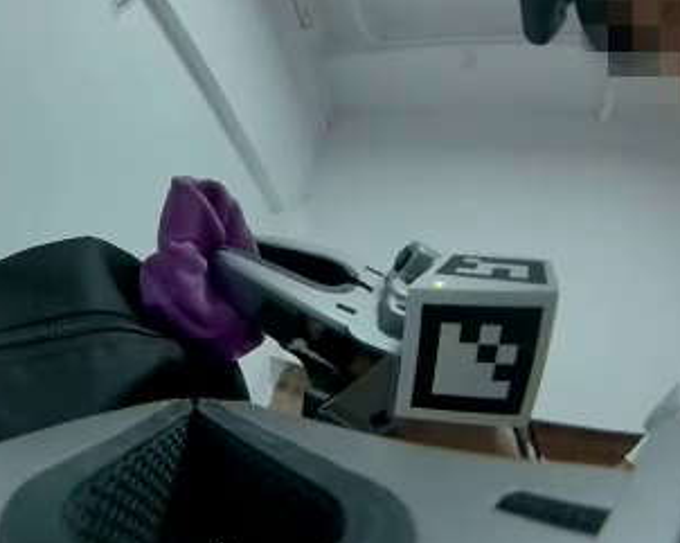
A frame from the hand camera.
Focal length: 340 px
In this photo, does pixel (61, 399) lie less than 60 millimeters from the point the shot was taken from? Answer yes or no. no
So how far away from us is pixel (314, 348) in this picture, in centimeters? 19.6 centimeters
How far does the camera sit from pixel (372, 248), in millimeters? 1787 millimeters
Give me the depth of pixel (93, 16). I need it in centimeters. 58.8 centimeters
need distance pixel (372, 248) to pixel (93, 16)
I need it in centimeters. 152.5 centimeters
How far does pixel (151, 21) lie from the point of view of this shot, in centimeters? 78.6 centimeters
